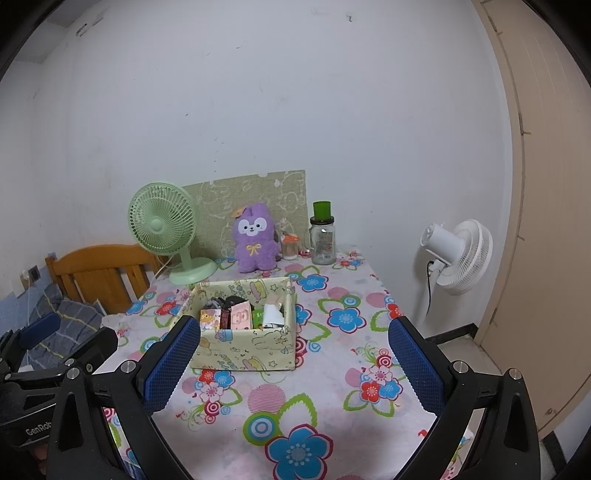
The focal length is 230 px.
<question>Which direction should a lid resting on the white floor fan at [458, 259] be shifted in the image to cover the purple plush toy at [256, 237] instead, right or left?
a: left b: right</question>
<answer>a</answer>
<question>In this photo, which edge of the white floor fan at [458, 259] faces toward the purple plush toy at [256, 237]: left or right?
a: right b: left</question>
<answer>b</answer>
